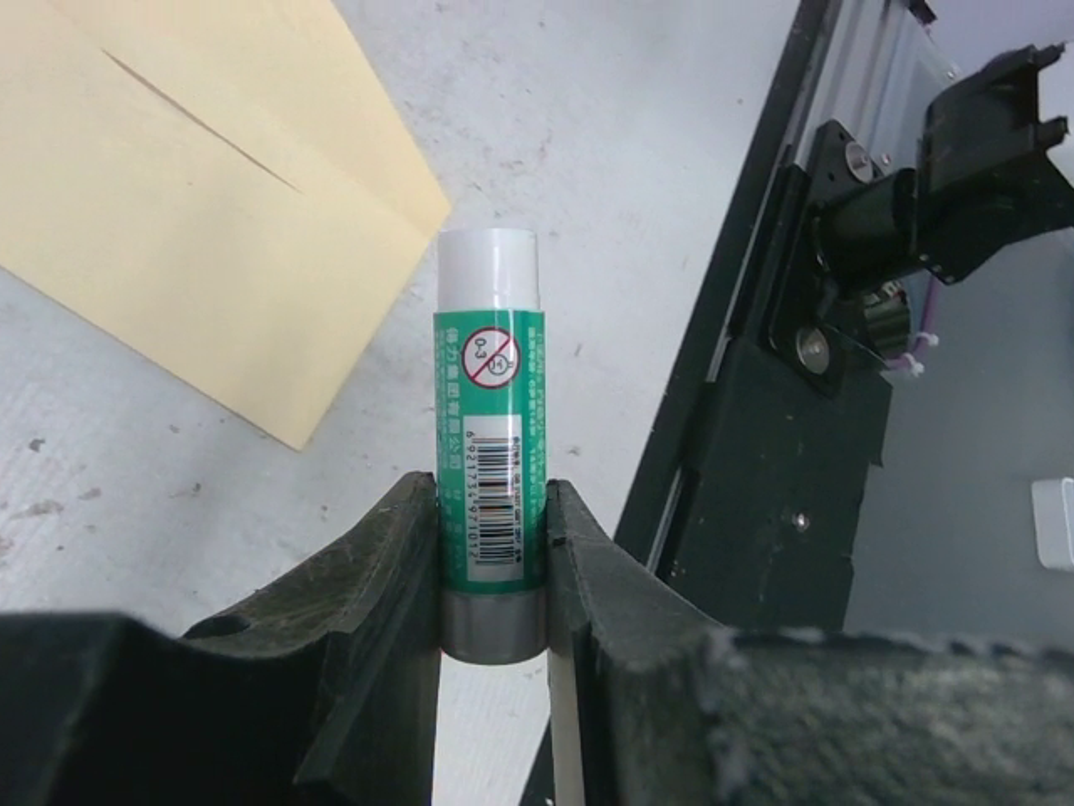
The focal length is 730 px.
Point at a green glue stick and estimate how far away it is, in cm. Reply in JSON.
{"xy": [489, 334], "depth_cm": 12.4}
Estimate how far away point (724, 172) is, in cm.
43.9
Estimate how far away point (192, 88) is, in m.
0.28
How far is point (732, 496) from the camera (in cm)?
39.2
